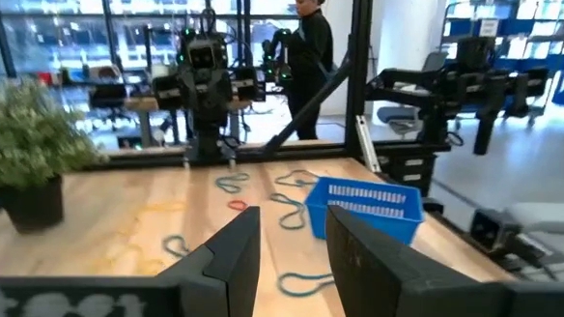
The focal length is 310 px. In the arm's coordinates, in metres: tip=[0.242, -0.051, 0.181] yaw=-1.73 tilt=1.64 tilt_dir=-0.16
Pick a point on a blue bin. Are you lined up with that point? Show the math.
Blue bin: pixel (384, 204)
Going straight down, the gripper lands: below the picture
Offset right in the picture ≈ 0.175 m
Offset up in the picture ≈ 0.360 m
Picture right, in the arm's axes = (cos(yaw), sin(yaw)) = (cos(-1.73), sin(-1.73)) = (-0.159, -0.987)
Picture up, in the arm's axes = (-sin(yaw), cos(yaw)) = (0.987, -0.159)
Move = offset right × picture right + offset up × picture up = 0.175 × (-0.159, -0.987) + 0.360 × (0.987, -0.159) = (0.327, -0.230) m
Goal = tip + move = (0.242, -0.051) + (0.327, -0.230) = (0.569, -0.281) m
Distance to move = √(0.327² + (-0.230)²) = 0.400 m
Lined up (within 0.02 m)? 0.400 ≥ 0.02, so no
